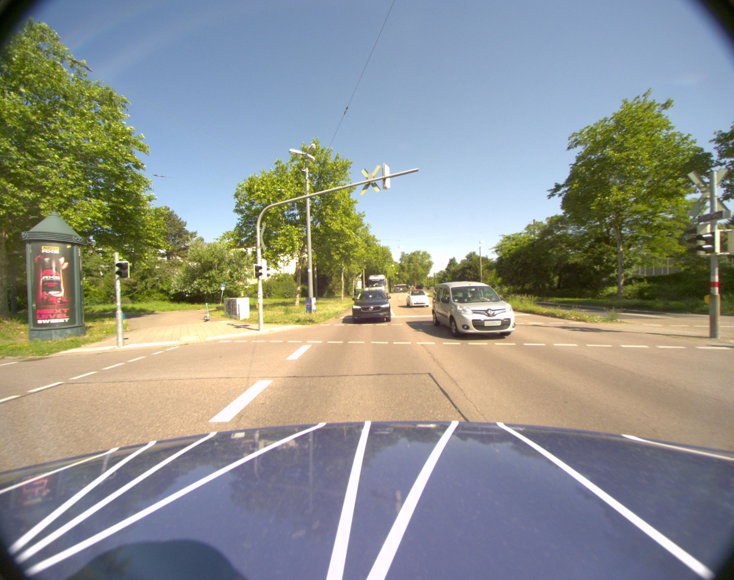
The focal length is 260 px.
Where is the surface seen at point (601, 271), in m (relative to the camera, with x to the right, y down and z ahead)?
(21.36, -1.96, 23.62)

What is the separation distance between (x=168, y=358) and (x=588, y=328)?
14.0m

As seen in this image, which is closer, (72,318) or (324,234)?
(72,318)

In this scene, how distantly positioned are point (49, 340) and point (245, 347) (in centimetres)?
885

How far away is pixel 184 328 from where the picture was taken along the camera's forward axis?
14.3m

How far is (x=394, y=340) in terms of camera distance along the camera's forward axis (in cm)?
863

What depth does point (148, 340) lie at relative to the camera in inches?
430

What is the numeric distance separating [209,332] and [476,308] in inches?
471

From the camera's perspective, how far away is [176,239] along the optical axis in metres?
43.5

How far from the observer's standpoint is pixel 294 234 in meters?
19.6

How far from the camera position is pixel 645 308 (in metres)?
16.0

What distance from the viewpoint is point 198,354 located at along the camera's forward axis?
310 inches

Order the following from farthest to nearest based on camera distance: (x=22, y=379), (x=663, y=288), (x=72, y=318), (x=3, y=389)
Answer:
(x=663, y=288), (x=72, y=318), (x=22, y=379), (x=3, y=389)

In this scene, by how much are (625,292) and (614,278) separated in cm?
152

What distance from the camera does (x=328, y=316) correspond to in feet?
52.3

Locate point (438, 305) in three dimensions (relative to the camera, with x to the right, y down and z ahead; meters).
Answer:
(2.56, 0.45, 9.39)

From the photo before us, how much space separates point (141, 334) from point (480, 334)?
51.8 ft

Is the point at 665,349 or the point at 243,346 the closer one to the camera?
the point at 665,349

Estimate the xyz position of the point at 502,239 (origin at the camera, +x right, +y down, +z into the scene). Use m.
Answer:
(19.72, -7.82, 37.97)

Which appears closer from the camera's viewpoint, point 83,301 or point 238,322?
point 83,301

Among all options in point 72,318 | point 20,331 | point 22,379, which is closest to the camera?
point 22,379

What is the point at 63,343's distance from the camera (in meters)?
10.0

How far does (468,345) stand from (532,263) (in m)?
29.9
